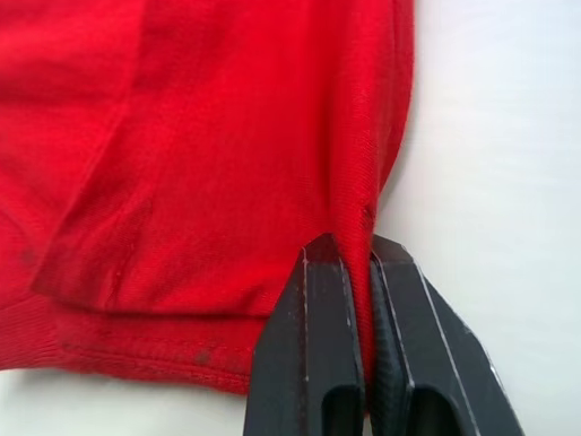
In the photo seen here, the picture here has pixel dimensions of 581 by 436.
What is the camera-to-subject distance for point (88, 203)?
116mm

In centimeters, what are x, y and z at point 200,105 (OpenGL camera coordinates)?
(-2.5, 3.1, -12.4)

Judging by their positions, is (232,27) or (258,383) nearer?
(258,383)

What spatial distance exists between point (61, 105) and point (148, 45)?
39 mm

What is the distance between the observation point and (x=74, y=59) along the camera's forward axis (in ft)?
0.477

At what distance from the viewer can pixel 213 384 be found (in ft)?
0.307

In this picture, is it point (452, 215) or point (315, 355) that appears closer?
point (315, 355)

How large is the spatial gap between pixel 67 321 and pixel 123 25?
9.4 cm

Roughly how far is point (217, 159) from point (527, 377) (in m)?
0.084

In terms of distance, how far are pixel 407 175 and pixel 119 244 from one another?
71mm

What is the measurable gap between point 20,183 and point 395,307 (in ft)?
0.404

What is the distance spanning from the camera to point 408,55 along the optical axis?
4.28 inches

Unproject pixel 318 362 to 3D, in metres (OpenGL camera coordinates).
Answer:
(0.004, -0.019, -0.060)

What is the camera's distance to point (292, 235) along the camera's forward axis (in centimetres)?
10.3

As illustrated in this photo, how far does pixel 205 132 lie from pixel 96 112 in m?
0.043

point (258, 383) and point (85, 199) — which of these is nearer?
point (258, 383)

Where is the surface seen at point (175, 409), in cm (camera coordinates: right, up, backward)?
(-2.5, -4.2, -9.9)

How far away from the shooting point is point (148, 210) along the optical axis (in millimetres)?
113

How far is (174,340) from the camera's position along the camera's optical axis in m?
0.099

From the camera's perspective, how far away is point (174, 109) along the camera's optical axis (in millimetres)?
125

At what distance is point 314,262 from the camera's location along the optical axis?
0.073 m
